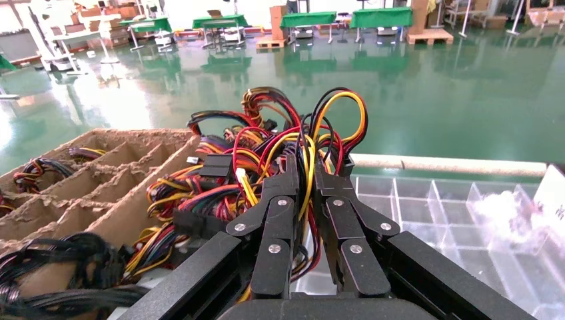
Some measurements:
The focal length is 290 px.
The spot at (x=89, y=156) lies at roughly 53.9 cm from the camera.
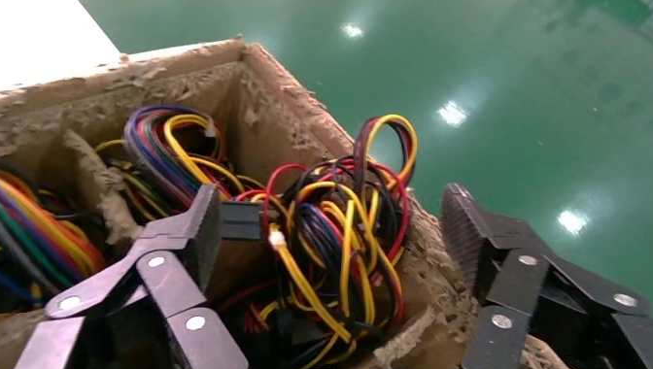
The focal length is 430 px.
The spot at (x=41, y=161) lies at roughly 18.7 cm from the camera.
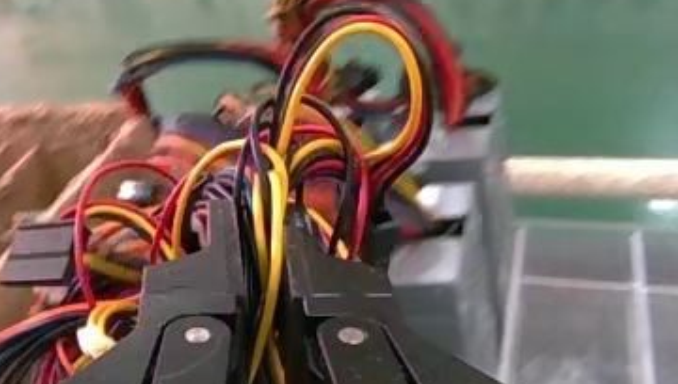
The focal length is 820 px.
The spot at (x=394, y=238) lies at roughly 40.4 cm from the camera.
